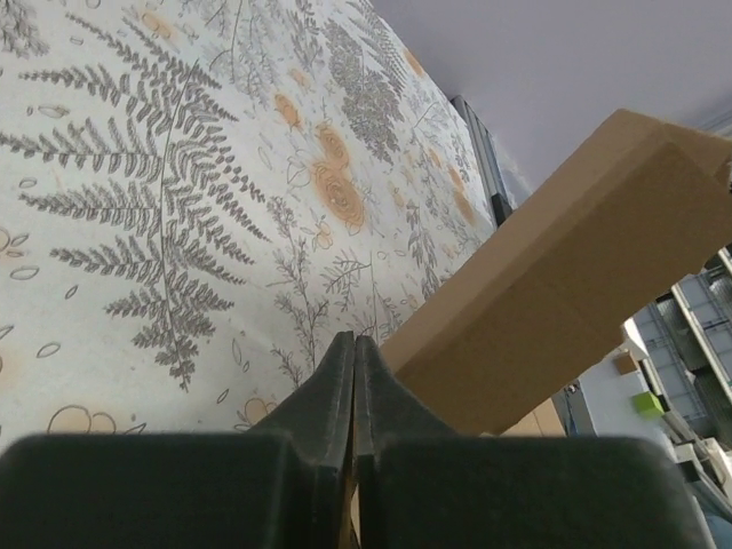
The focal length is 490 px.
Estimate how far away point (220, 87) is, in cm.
23.9
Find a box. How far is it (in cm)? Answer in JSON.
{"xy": [634, 214], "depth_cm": 12.5}
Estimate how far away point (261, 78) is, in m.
0.276
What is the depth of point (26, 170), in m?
0.141
